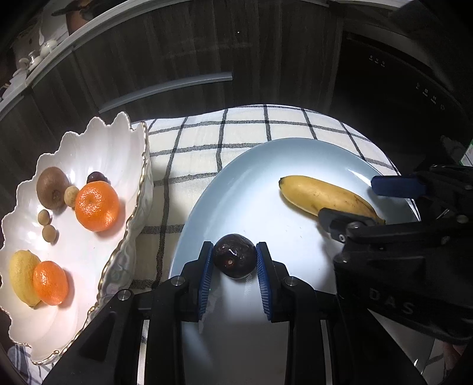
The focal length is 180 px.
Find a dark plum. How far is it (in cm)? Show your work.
Position in the image: (234, 256)
Edge pixels: (235, 233), (235, 279)
Size in the image = 279 - 233 = 46 px
Actual size ≈ 3.0 cm
Distance = focal length × actual size / size in the image = 180 × 3.0 / 46 = 11.7 cm
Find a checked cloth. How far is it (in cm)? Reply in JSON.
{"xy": [236, 130], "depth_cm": 22.9}
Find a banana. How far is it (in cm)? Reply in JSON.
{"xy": [322, 195], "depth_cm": 12.9}
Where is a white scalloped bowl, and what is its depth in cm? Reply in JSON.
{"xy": [124, 154], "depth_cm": 17.5}
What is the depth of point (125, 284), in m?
0.08
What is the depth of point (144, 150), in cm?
13.1
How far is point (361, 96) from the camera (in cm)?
40.7
